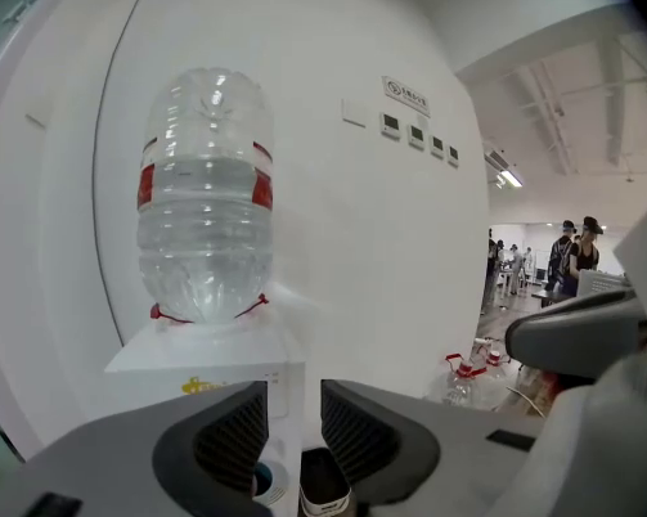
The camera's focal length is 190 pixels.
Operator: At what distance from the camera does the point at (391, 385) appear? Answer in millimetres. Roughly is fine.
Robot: 783 mm.
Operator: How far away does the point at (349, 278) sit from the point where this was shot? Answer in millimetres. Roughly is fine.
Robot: 651 mm.
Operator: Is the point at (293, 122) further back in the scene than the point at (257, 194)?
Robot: Yes.
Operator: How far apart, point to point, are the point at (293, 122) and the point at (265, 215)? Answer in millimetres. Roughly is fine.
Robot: 407 mm.
